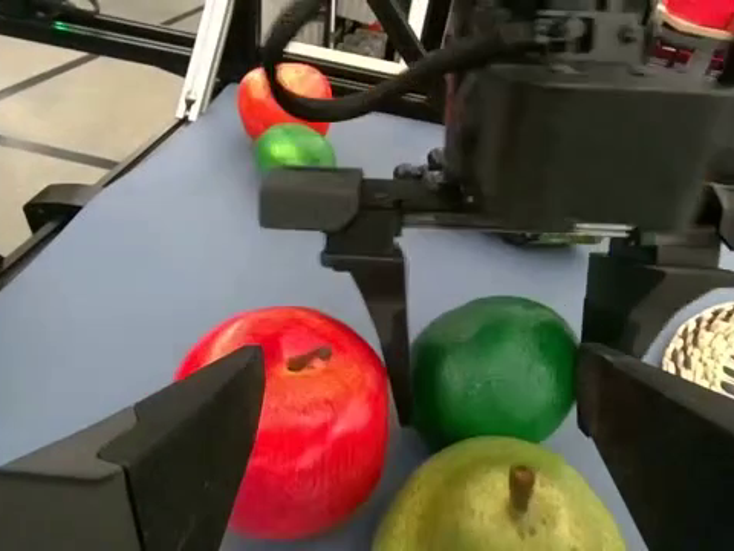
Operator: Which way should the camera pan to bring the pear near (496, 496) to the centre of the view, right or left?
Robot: right
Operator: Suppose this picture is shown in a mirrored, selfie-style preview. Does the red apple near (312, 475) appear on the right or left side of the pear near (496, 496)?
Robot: right
